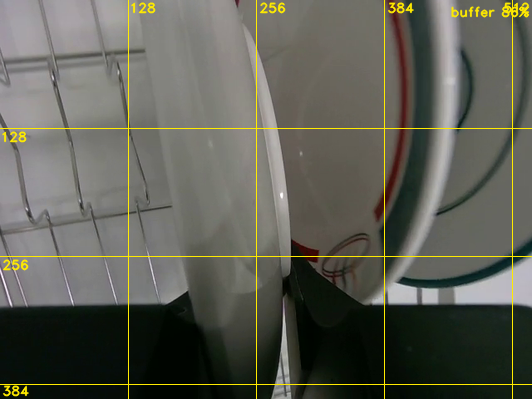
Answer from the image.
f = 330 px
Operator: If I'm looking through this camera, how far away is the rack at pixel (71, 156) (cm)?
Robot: 24.5cm
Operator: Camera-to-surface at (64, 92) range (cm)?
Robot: 23.8cm
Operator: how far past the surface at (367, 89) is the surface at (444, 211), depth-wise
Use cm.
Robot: 2.9cm
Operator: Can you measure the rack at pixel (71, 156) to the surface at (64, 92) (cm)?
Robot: 4.7cm
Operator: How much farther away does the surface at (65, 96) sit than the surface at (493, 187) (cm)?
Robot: 10.7cm
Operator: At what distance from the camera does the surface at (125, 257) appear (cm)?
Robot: 26.9cm
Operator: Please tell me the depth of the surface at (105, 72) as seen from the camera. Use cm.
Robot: 24.1cm
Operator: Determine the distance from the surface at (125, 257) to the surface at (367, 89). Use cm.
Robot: 23.0cm
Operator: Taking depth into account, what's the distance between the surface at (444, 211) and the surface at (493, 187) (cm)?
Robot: 2.7cm
